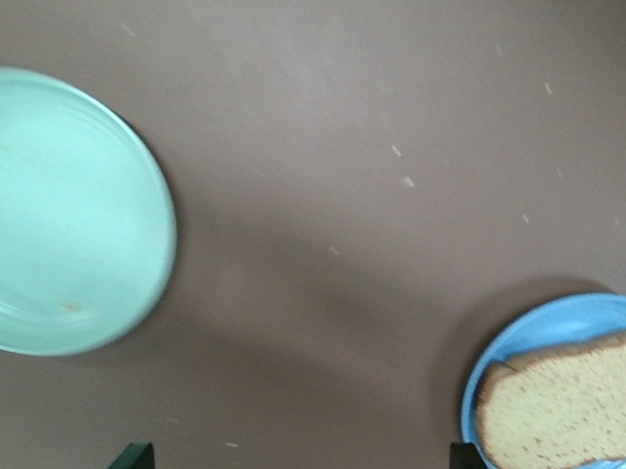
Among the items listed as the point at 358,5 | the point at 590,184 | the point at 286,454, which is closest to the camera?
the point at 358,5

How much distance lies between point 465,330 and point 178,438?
258 mm

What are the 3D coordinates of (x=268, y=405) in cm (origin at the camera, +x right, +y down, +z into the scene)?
(-3.7, 14.3, 41.2)

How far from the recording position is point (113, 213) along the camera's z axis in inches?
14.72

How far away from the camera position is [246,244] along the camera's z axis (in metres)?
0.386

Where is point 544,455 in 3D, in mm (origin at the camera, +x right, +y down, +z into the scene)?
(192, 184, 395)

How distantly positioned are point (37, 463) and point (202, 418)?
0.147 meters

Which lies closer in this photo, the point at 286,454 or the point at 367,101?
the point at 367,101

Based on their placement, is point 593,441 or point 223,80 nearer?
point 223,80

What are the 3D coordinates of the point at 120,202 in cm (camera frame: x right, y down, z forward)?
(-14.0, -2.3, 37.2)

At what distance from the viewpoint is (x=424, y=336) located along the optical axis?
0.402 metres

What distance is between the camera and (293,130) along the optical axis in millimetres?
370

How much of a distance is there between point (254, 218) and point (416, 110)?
0.144m

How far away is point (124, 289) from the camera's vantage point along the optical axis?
383 millimetres

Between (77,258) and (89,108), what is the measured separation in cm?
11.1

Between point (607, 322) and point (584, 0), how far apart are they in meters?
0.246

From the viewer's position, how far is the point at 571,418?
0.388 metres

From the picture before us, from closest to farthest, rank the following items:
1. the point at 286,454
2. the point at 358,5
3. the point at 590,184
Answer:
the point at 358,5, the point at 590,184, the point at 286,454

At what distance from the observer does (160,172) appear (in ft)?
1.164

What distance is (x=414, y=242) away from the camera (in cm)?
38.7

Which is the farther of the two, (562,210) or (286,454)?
(286,454)

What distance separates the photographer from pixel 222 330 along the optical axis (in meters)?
0.399

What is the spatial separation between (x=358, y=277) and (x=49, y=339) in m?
0.243
